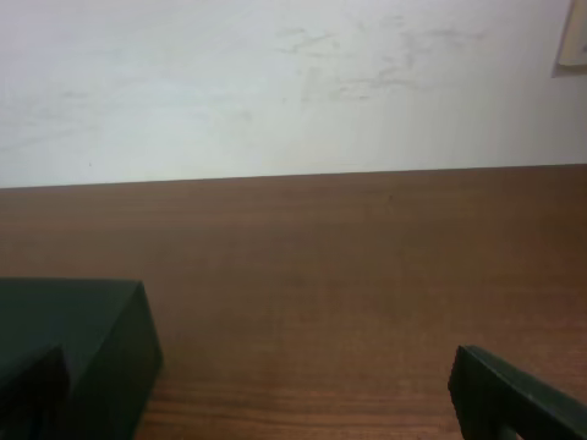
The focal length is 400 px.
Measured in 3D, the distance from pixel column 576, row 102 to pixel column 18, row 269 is 29.5 in.
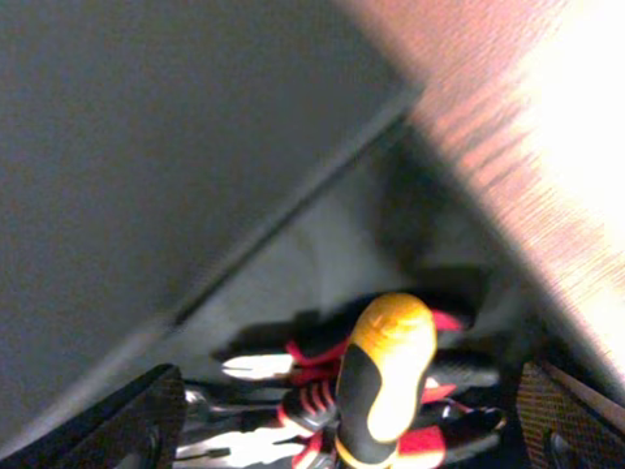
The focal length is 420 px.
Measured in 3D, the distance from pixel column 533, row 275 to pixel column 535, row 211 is 1.2 in.
